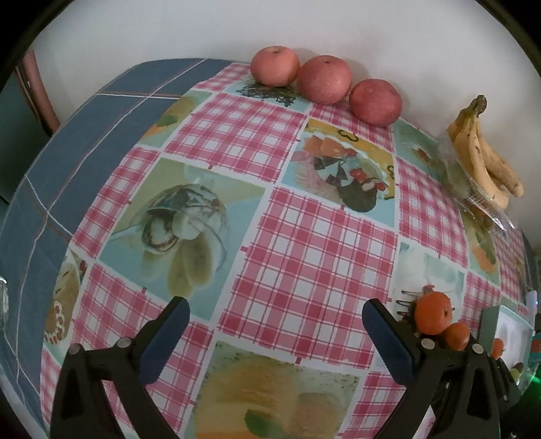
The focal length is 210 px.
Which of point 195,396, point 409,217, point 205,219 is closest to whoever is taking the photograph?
point 195,396

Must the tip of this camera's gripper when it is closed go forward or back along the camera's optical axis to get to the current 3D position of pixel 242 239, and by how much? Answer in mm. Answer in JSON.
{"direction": "forward", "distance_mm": 23}

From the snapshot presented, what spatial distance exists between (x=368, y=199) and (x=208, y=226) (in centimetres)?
14.3

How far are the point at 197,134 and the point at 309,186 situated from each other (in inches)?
4.99

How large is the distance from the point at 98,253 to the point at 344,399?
23.3cm

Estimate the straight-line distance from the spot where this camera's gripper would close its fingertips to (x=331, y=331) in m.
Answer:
0.054

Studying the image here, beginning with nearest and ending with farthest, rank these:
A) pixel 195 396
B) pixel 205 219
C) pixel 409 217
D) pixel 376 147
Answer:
pixel 195 396 → pixel 205 219 → pixel 409 217 → pixel 376 147

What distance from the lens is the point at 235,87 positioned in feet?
0.759

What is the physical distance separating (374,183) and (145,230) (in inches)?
8.49

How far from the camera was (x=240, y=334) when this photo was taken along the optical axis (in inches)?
5.05

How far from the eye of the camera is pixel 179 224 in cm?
15.1

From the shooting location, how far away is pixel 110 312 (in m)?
0.117

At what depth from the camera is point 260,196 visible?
0.168m

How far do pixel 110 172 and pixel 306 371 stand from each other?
0.259 m

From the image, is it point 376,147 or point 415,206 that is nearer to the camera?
point 415,206

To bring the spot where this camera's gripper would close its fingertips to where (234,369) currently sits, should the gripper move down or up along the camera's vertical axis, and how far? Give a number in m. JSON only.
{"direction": "down", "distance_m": 0.055}

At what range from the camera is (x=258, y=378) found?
0.387 feet

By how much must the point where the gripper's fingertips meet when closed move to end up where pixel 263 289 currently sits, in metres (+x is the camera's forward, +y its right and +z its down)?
(0.012, -0.007, 0.002)

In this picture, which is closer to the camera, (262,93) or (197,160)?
(197,160)

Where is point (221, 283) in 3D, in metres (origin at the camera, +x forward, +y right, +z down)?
(0.140, -0.037, 0.032)

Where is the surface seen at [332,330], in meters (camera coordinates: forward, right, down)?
(0.137, 0.042, 0.068)

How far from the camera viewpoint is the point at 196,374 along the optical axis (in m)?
0.113

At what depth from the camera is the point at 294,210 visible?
16.6cm

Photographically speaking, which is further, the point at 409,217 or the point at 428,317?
the point at 409,217

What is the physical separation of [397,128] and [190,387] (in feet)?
1.311

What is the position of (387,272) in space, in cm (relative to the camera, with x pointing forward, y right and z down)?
(15.7, 9.7, 2.9)

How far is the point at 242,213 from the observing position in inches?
6.34
